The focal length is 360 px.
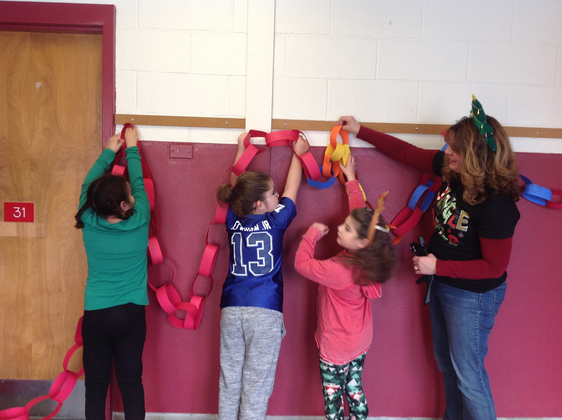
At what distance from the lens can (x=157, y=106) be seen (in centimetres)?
187

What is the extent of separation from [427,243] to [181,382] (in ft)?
5.08

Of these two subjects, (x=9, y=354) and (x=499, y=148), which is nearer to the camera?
(x=499, y=148)

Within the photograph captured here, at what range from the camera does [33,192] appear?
2.02 meters

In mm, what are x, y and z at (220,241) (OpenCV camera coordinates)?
(-322, 169, 1938)

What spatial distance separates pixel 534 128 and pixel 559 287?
0.89 meters

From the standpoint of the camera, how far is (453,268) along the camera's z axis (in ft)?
5.23

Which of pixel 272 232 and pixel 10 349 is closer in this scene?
pixel 272 232

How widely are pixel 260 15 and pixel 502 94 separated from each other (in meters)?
1.34

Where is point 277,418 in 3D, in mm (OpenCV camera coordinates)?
(-18, 1175, 2035)

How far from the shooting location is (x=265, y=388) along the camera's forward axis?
5.45ft

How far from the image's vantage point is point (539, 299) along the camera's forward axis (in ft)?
6.60

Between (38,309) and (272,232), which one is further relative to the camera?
(38,309)

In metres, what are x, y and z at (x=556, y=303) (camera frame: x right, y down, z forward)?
(1.54, 0.52, 2.02)

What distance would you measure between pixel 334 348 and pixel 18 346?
1.80 meters

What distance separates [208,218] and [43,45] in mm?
1294

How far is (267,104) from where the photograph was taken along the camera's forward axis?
187cm

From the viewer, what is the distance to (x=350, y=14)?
6.12 feet

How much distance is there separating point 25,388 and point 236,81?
82.6 inches

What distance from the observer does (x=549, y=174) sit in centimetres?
196

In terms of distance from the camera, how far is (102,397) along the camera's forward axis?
1.74 meters
